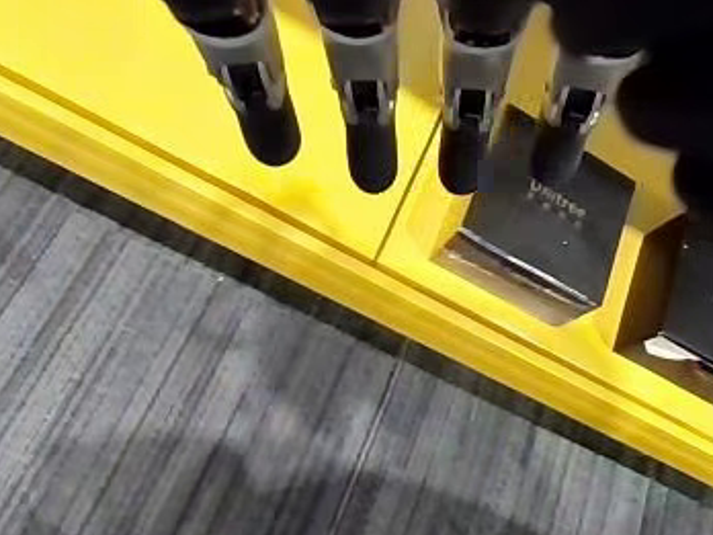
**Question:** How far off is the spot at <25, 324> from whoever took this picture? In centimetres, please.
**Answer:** 53.9 cm

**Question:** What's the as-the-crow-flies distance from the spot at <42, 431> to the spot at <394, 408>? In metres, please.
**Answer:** 0.282 m

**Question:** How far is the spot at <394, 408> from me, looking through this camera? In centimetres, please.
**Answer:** 57.4 cm

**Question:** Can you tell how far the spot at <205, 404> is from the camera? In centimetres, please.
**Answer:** 54.3 cm

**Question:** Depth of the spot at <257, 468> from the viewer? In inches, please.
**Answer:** 21.1 in

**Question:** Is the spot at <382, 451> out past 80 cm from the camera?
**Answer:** nope

